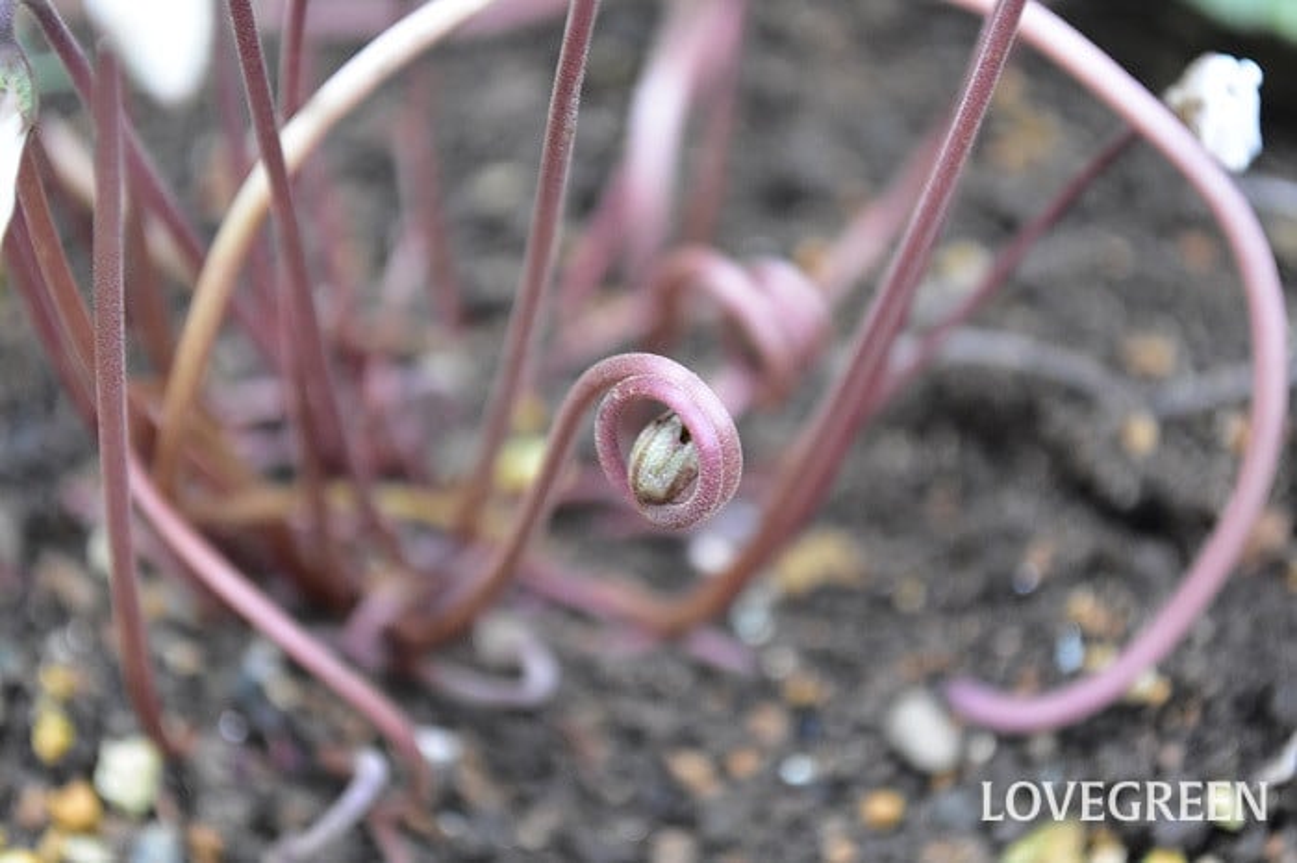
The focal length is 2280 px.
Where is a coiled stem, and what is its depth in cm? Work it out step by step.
Pixel: (610, 425)
Endpoints: (399, 639), (706, 387)
Apparent span = sqrt((706 - 399)^2 + (639 - 387)^2) = 397 px
Physical span: about 2.2 cm
Distance from the camera = focal length * physical span / apparent span = 2280 * 2.2 / 397 = 12.6 cm
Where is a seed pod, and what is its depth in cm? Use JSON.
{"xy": [662, 462], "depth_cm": 12.7}
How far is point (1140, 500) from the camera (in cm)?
18.2
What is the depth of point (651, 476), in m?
0.127
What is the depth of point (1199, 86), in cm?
14.0
